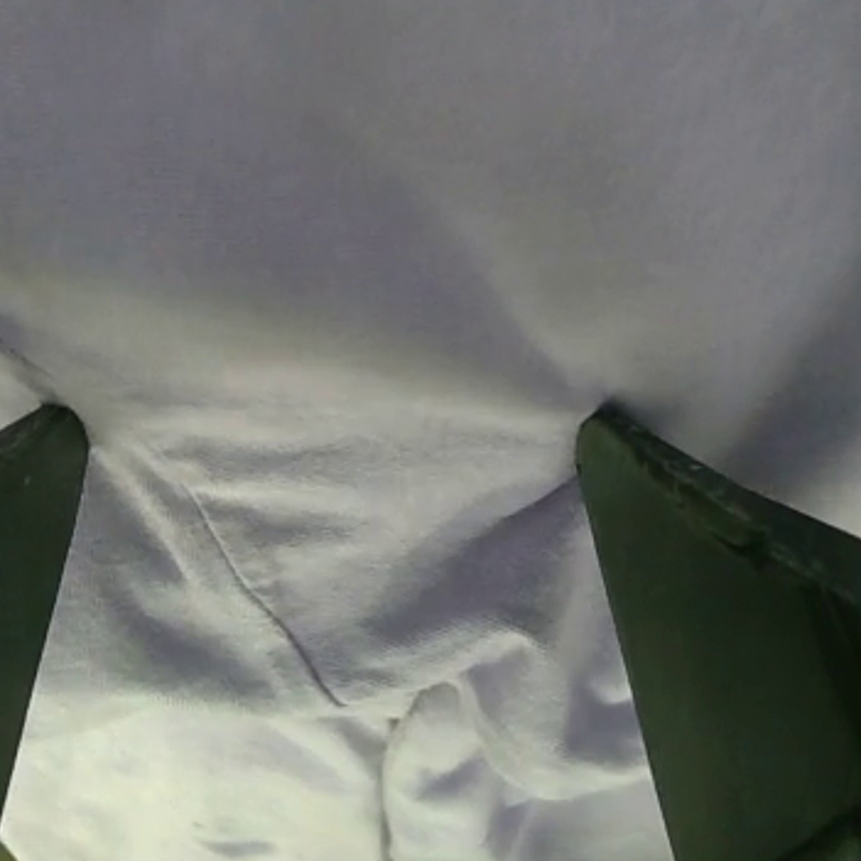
Can you confirm the jaws are lined up with the cloth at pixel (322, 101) to within 2.3cm? (yes/no)
No
What is the depth gap between the gripper fingertips and the cloth, along the approach direction only?
1.0cm
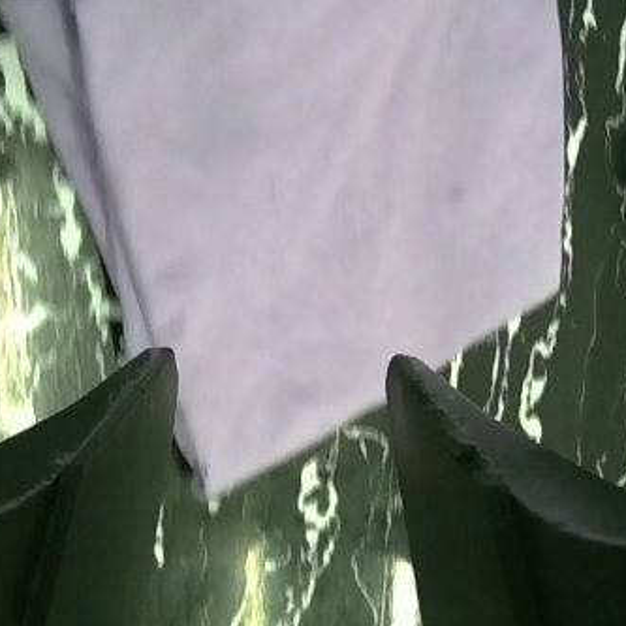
What is the depth gap between the gripper fingertips and the lavender cloth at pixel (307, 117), along the approach direction only?
15.3cm
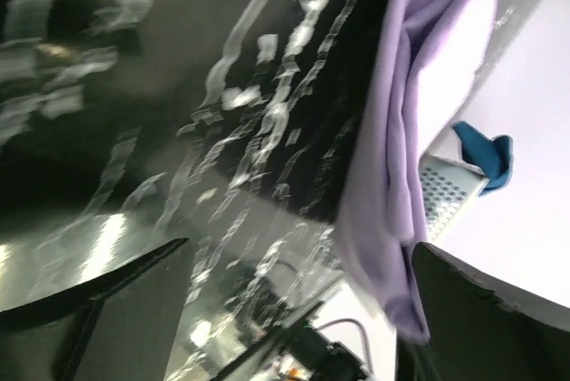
What is the depth gap between the gripper fingertips and the lavender cloth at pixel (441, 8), along the approach direction only?
9.7cm
